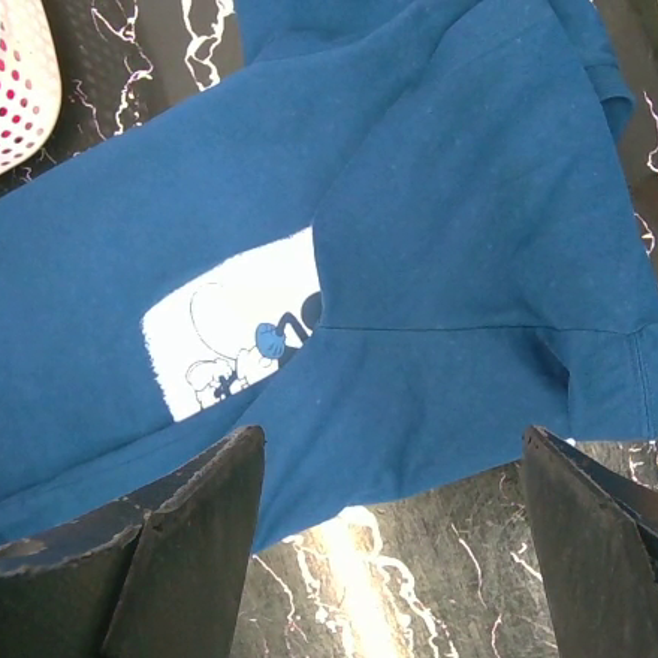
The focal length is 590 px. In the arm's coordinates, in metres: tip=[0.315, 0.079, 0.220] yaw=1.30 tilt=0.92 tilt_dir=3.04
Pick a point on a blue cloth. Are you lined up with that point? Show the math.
Blue cloth: pixel (398, 190)
Spot straight below the gripper: (467, 409)
Gap right in the picture ≈ -0.038 m
Gap up in the picture ≈ 0.129 m
Picture right, in the arm's axes = (cos(yaw), sin(yaw)) = (cos(1.30), sin(1.30)) = (0.267, 0.964)
Picture up, in the arm's axes = (-sin(yaw), cos(yaw)) = (-0.964, 0.267)
Move = gap right × picture right + gap up × picture up = -0.038 × (0.267, 0.964) + 0.129 × (-0.964, 0.267) = (-0.135, -0.002) m
Target = tip + move = (0.315, 0.079) + (-0.135, -0.002) = (0.180, 0.077) m
Length of the move = √((-0.135)² + (-0.002)²) = 0.135 m
Lined up (within 0.02 m)? 0.135 ≥ 0.02, so no
